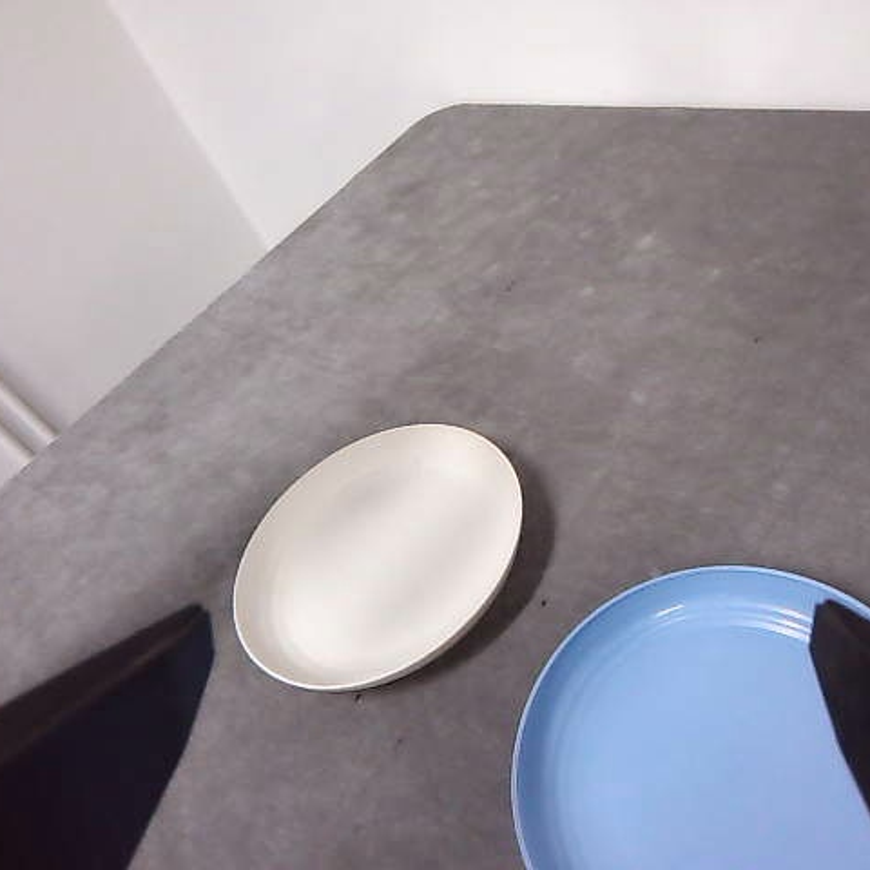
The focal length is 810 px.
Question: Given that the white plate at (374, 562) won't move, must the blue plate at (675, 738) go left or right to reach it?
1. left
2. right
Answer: 1.

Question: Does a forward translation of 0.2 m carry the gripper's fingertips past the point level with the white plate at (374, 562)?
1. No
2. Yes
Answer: 1.

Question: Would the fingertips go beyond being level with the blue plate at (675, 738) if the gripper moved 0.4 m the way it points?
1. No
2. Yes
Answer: 2.

